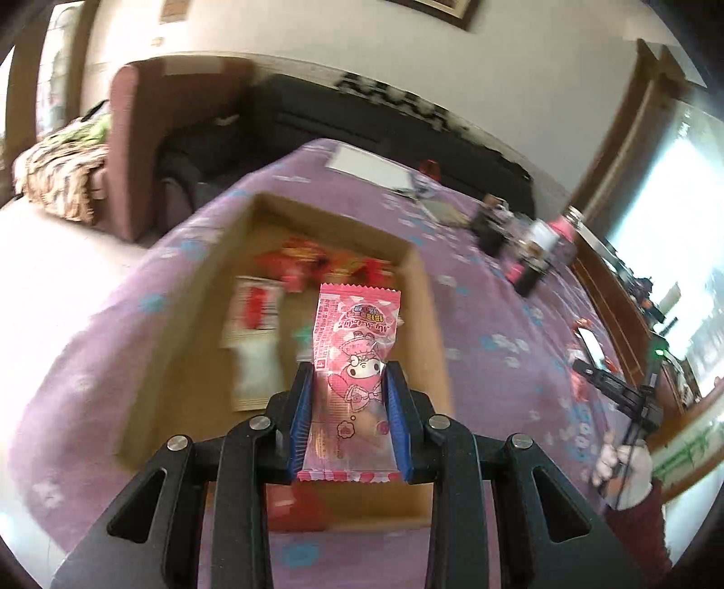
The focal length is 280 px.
Prompt: What distance separates the cardboard box near (x=423, y=312) from the camera?
Response: 27.0 centimetres.

Prompt: Of the pink snack packet near (x=354, y=380) and the surface at (x=449, y=213), which one is farther from the camera?
Response: The surface at (x=449, y=213).

Prompt: Work out how far the surface at (x=317, y=90) is from the camera's viewpoint.
Response: 125.9 centimetres.

